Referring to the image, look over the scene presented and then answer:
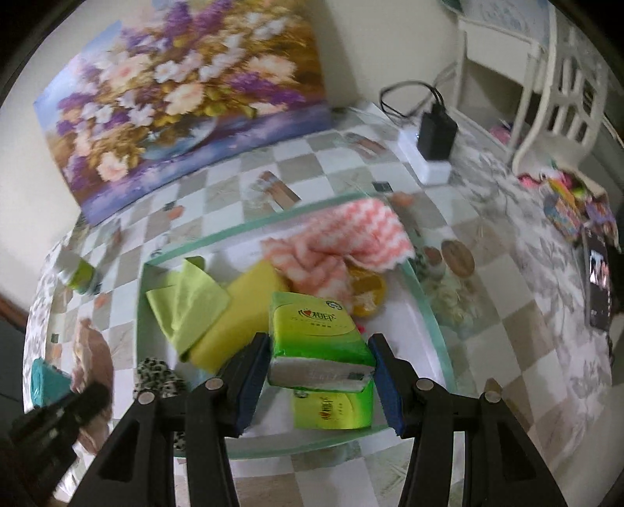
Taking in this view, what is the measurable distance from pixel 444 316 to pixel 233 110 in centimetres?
44.1

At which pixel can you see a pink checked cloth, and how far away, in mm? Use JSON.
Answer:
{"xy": [351, 238], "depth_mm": 226}

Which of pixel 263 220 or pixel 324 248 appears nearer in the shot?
pixel 324 248

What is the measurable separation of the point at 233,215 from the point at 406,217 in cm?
22.6

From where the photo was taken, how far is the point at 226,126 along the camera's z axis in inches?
13.63

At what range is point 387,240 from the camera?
225 millimetres

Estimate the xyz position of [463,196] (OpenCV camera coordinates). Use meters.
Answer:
(0.214, -0.114, 0.286)

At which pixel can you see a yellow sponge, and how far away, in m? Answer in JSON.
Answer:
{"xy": [242, 312], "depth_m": 0.175}

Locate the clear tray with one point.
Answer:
(427, 308)

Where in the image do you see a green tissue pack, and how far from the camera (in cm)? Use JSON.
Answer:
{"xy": [316, 335], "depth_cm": 10.2}

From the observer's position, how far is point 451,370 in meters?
0.164

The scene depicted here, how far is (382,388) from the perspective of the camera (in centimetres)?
8.7

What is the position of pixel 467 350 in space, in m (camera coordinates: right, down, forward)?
(0.148, 0.074, 0.193)

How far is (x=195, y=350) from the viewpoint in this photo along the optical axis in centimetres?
16.9

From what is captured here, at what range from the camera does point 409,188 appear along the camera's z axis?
30.0 cm

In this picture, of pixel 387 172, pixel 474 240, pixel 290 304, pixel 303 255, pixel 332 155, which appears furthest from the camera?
pixel 332 155

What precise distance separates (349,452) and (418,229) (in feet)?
0.822

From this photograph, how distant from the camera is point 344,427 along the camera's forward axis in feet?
0.519

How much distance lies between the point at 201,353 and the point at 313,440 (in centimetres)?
12.0

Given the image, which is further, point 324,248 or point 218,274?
point 218,274

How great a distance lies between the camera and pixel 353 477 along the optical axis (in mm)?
150
